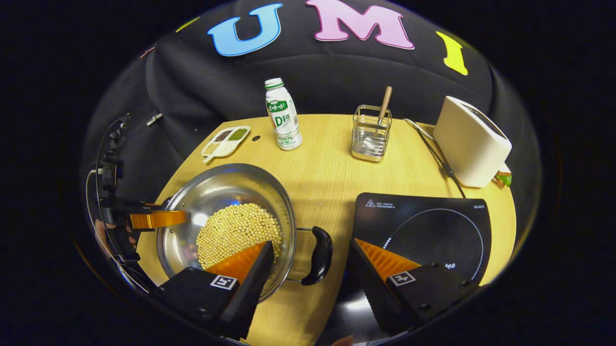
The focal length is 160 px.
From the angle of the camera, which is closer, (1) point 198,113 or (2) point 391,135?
(2) point 391,135

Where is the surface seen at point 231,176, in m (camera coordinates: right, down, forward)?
(-0.140, 0.000, 0.257)

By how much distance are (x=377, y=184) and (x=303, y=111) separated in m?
0.500

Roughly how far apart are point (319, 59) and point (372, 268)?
654 mm

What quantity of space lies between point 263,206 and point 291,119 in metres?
0.222

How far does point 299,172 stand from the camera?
0.337 m

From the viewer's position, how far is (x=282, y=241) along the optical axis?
0.209m

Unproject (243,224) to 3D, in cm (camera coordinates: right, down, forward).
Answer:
(-11.6, 9.6, 24.6)

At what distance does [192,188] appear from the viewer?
0.243 meters

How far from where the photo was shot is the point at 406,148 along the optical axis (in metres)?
0.342

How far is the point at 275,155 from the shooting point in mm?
391

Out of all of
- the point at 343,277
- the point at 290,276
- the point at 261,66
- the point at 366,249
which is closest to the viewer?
the point at 366,249

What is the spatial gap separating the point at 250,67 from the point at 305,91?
26.2 cm

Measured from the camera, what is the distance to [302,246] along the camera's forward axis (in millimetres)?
221

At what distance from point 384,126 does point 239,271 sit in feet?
1.028

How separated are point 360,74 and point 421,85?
26.1cm

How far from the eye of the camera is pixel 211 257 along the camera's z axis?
20.2cm

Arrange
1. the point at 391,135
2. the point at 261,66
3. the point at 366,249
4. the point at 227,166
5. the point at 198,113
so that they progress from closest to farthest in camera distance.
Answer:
the point at 366,249, the point at 227,166, the point at 391,135, the point at 261,66, the point at 198,113

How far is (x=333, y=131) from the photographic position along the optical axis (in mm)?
432

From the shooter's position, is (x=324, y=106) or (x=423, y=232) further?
(x=324, y=106)

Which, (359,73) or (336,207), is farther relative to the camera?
(359,73)

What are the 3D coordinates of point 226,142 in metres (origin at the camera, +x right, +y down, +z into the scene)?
(-0.276, -0.130, 0.456)

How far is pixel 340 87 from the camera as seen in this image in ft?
1.645
